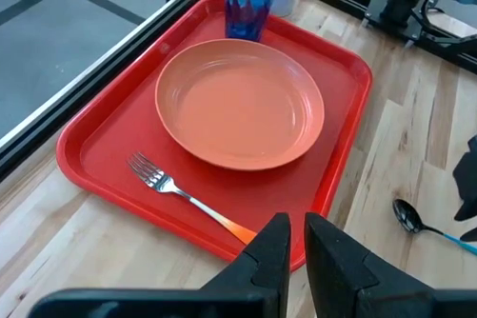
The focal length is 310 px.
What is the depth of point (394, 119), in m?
0.556
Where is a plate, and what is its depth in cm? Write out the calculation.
Position in the image: (238, 98)
Endpoints: (156, 88), (322, 121)
Span in the image = sqrt((322 - 156)**2 + (121 - 88)**2) = 169 px
Real span ~ 24.6 cm
Depth = focal length * real span / span in the image = 310 * 24.6 / 169 = 45.1 cm
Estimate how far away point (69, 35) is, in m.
1.639
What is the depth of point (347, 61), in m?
0.590
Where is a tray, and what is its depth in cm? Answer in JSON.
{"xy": [115, 129], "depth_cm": 42.9}
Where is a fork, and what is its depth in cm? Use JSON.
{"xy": [156, 179], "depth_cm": 40.2}
